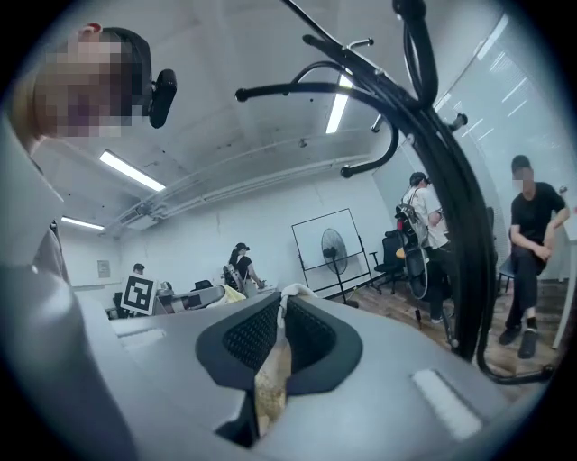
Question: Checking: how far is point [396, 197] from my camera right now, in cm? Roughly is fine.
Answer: 226 cm

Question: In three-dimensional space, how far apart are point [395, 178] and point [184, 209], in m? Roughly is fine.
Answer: 4.37 m

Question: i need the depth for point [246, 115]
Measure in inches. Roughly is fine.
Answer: 79 in

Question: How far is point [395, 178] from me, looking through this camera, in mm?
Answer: 2137 mm

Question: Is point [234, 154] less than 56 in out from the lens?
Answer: no

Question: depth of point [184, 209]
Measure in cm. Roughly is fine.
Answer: 257 cm

